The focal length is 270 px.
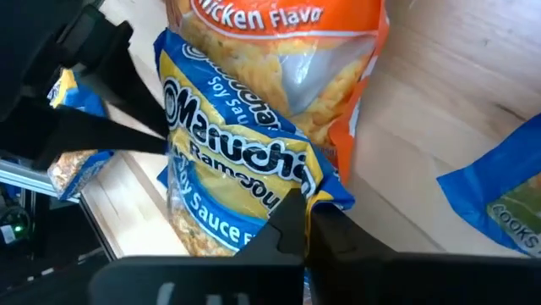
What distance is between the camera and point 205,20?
0.119m

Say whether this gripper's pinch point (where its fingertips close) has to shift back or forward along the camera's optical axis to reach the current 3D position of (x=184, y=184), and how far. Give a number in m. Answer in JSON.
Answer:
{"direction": "forward", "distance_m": 0.023}

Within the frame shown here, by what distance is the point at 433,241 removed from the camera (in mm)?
112

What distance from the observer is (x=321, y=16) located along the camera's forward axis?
0.094 m

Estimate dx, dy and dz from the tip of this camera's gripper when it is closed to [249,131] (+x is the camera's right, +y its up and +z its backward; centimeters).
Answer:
(-2.0, 2.7, 0.8)

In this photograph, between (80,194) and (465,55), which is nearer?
(465,55)

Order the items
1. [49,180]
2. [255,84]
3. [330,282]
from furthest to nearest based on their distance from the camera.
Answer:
1. [49,180]
2. [255,84]
3. [330,282]

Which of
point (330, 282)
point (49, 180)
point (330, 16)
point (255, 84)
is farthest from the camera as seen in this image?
point (49, 180)

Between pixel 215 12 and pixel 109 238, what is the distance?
0.323m

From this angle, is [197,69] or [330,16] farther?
[197,69]

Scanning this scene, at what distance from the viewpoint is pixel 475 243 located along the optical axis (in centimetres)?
10.3

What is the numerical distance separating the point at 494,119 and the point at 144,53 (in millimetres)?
243

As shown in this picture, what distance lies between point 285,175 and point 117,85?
93mm

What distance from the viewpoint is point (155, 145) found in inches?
5.90

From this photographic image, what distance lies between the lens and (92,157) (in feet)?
0.876

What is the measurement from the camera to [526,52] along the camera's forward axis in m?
0.088

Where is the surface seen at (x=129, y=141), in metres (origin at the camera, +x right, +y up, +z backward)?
(-0.074, 0.007, -0.139)

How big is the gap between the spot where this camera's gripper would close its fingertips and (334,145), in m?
0.027

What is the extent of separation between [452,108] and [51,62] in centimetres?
16.4

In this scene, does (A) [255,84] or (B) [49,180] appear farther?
(B) [49,180]

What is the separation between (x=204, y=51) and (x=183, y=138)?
4.2 cm

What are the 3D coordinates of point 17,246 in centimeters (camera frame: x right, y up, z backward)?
(-47.2, -16.9, -49.6)

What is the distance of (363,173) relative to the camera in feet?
0.417

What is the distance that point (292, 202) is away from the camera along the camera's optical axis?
89 mm

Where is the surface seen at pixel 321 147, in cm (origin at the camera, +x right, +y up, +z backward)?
(1.9, 0.3, -11.1)

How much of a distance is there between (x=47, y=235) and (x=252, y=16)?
0.622 m

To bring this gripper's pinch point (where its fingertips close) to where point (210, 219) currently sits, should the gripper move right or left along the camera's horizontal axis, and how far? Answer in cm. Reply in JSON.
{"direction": "left", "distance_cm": 3.9}
